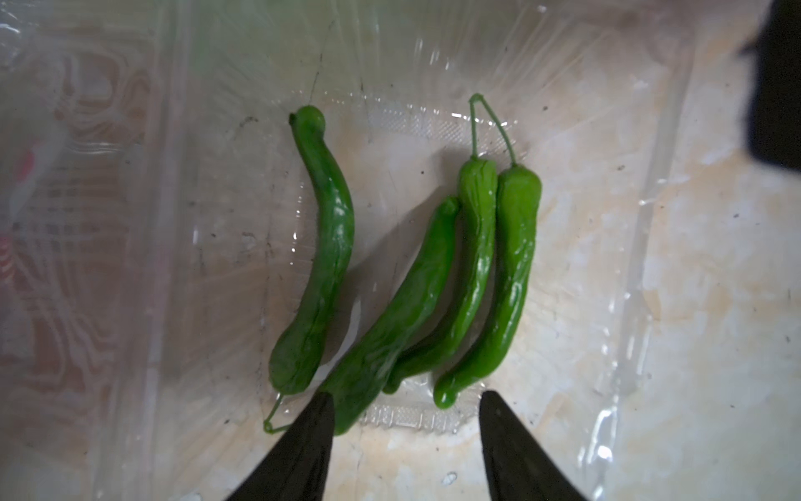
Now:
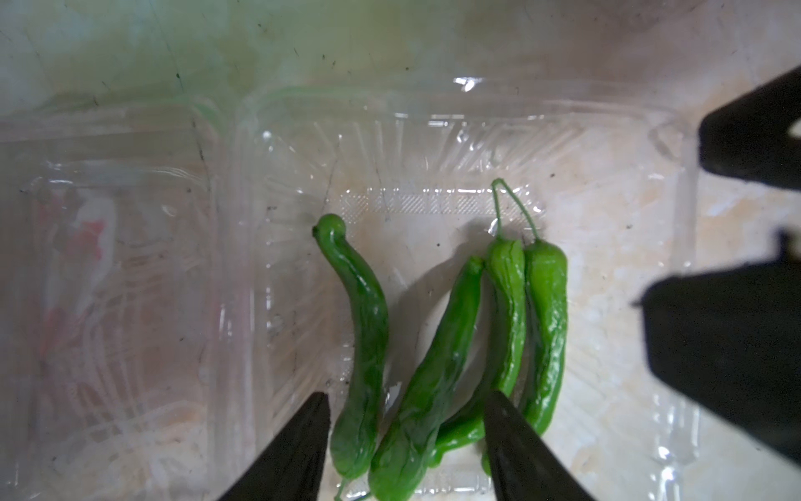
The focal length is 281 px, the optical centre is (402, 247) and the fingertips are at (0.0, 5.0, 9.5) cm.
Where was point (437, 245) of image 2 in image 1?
[421, 173]
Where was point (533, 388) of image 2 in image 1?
[493, 318]
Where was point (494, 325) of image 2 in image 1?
[463, 253]
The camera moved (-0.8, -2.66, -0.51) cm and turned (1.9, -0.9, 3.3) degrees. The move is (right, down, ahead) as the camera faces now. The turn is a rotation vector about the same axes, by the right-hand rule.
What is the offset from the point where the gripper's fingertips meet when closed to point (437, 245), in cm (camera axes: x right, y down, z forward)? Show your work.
Match in image 1: (421, 173)
Lens distortion: small
With the camera's turn undone = (421, 173) rotated by (-1.9, 0.9, -3.3) degrees = (421, 182)
Disparity in y = 182 - 245 = -63 px
Pixels from centre = 182 - 247 = -65 px
Depth = (focal length * move down - pixels from centre * move ahead) / disparity = (281 * (-2.66) - (-65) * (-0.51)) / (-63) = (-747.46 - 33.15) / (-63) = -780.61 / (-63) = 12.4 cm
Right of the camera = (x - centre x) * depth / focal length = (437 - 402) * 12.4 / 281 = 1.5 cm
Down from the camera = (y - centre y) * depth / focal length = (245 - 247) * 12.4 / 281 = -0.1 cm
Offset = (right, down, depth) - fingertips = (1.5, -0.1, 12.4) - (0.0, 5.0, 9.5) = (1.5, -5.1, 2.9) cm
Would the fingertips close on that exact spot? no
